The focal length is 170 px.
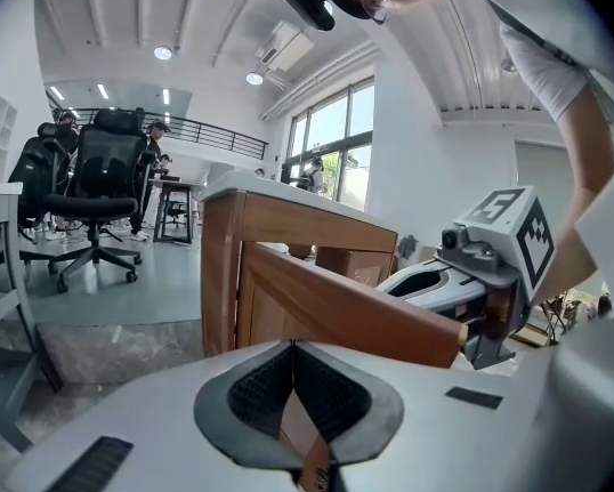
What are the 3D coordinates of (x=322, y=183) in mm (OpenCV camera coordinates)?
(249, -992, 2658)

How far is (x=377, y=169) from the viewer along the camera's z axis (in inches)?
126.11

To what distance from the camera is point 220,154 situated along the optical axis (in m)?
5.371

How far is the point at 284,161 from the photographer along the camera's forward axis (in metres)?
5.998

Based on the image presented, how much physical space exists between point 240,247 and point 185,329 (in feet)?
1.885

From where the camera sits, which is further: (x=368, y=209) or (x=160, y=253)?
(x=368, y=209)

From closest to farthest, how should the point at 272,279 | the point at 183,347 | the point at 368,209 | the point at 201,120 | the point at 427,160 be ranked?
1. the point at 272,279
2. the point at 183,347
3. the point at 427,160
4. the point at 368,209
5. the point at 201,120

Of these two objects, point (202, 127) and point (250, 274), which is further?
point (202, 127)

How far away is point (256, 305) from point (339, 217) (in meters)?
0.265

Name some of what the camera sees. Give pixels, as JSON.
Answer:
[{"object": "office chair", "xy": [96, 184]}, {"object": "door", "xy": [349, 309]}]

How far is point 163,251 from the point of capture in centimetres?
144.3

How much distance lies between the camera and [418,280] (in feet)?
0.539

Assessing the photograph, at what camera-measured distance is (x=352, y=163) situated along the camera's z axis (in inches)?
157.49

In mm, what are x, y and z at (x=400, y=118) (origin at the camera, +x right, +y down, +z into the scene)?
(1824, -2480, 2757)

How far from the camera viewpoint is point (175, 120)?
418.8 cm

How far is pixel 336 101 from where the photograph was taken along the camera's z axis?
435.3 centimetres

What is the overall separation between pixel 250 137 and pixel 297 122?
188.1 centimetres

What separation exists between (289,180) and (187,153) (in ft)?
20.439
